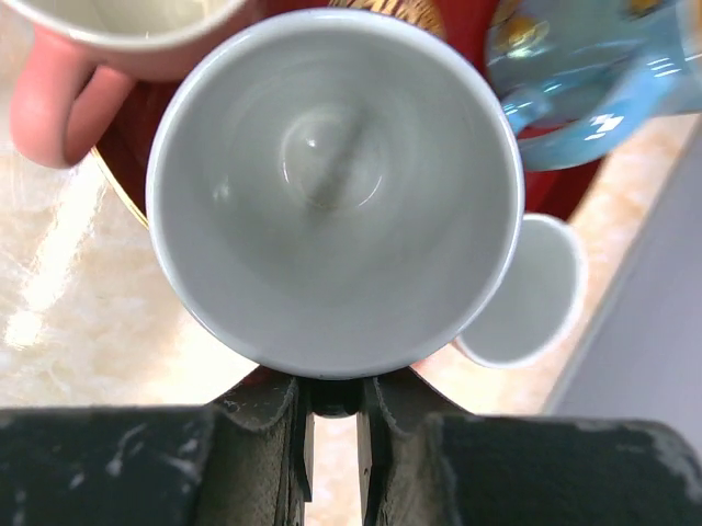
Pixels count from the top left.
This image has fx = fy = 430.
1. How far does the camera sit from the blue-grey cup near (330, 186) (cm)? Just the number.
13.3
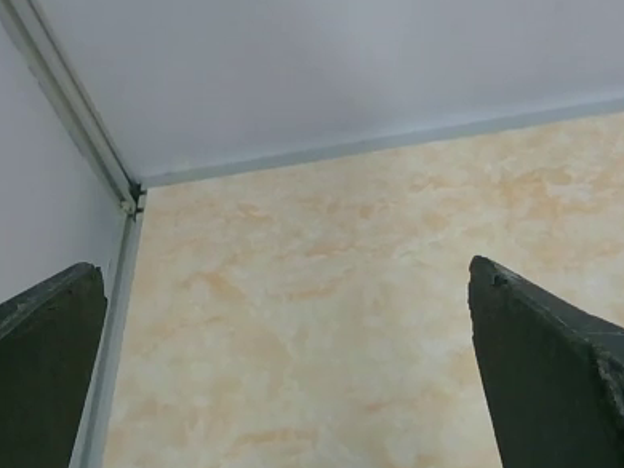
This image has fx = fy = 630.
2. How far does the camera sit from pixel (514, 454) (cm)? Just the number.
12.2
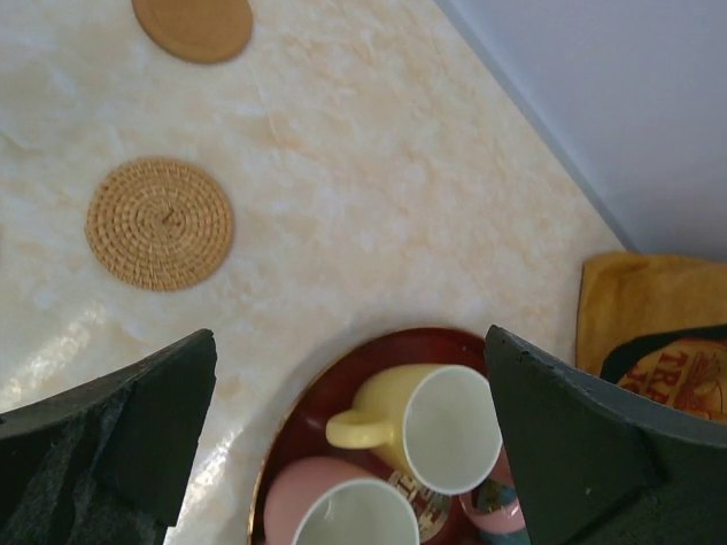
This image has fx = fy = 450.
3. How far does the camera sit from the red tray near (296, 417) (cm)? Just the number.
34.0
